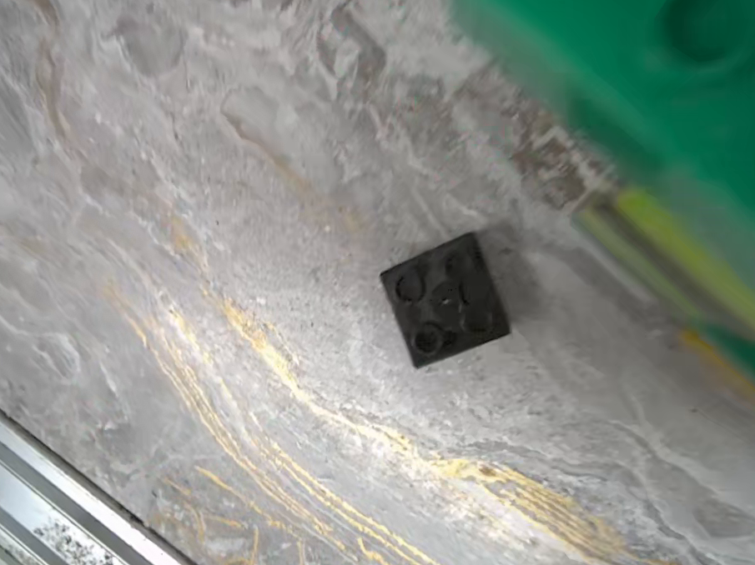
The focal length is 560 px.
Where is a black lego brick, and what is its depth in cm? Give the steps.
Position in the image: (438, 287)
Endpoints: (426, 251), (464, 351)
Apparent span = √((464 - 426)² + (351 - 251)²) = 107 px
Physical span ≈ 3.2 cm
Distance = focal length × physical span / apparent span = 560 × 3.2 / 107 = 16.7 cm
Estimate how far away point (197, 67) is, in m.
0.208
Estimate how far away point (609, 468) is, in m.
0.182
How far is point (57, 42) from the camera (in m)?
0.225
